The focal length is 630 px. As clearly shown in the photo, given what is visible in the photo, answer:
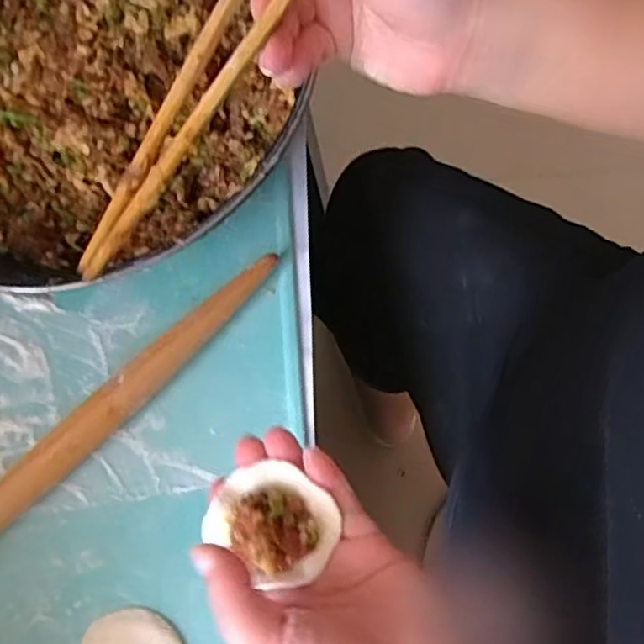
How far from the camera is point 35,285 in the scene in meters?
0.390

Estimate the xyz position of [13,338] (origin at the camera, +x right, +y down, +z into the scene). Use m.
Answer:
(-0.209, 0.016, 0.468)

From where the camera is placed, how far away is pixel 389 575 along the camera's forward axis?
9.67 inches

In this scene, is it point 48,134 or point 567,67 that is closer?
point 567,67

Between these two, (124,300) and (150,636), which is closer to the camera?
(150,636)

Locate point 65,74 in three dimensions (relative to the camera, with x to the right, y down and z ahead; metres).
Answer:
(-0.157, -0.152, 0.443)

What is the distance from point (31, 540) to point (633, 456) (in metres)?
0.366

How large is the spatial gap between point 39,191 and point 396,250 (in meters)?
0.251

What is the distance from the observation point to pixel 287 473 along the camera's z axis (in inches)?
10.78

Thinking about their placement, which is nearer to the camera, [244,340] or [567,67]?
[567,67]

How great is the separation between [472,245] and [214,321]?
7.83 inches

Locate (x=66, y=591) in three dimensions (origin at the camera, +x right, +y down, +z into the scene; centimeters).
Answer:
(-15.6, 17.0, 39.8)

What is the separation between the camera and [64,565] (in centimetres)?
40.4

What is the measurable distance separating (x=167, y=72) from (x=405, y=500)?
0.668 metres

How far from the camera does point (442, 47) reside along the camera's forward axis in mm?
280

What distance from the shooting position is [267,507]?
0.266 metres

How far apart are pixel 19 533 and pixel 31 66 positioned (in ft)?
0.967

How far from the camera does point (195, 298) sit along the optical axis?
0.456m

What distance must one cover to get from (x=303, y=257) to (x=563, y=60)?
22.5cm

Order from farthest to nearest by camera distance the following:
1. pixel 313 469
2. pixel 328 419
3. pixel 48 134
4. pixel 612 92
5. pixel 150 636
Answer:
pixel 328 419 → pixel 48 134 → pixel 150 636 → pixel 612 92 → pixel 313 469

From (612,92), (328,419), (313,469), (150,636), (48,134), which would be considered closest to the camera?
(313,469)

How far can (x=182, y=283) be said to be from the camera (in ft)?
1.526

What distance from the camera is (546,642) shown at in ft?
0.790
